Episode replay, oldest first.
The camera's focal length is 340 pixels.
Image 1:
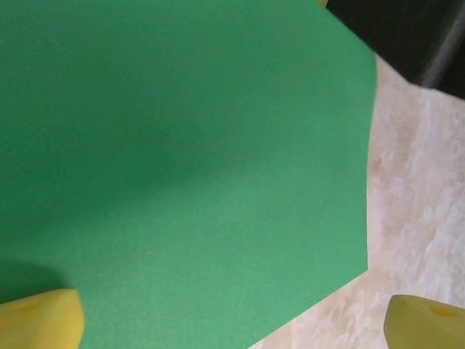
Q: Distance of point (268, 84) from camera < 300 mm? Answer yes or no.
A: Yes
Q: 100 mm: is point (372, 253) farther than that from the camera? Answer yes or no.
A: Yes
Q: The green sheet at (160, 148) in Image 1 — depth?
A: 109 mm
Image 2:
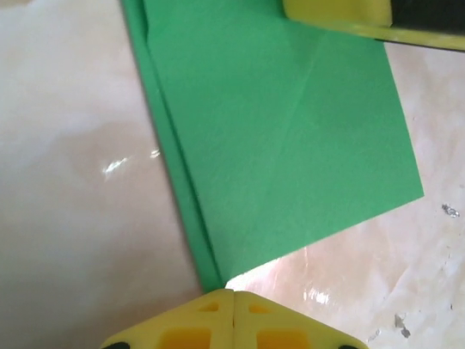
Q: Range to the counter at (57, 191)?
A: 75 mm
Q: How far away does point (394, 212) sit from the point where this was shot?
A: 133 mm
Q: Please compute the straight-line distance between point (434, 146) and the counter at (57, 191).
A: 148 mm
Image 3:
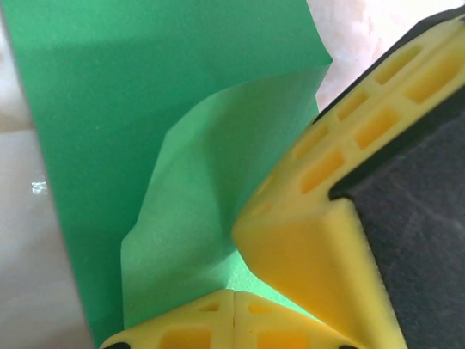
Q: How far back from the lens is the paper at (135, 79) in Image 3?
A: 84 mm
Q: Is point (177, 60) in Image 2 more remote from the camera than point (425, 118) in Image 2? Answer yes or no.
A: No
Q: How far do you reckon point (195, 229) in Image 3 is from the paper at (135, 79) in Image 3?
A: 42 mm
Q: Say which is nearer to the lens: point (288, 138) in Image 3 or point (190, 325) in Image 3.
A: Point (190, 325) in Image 3
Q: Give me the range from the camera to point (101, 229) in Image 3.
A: 76 mm
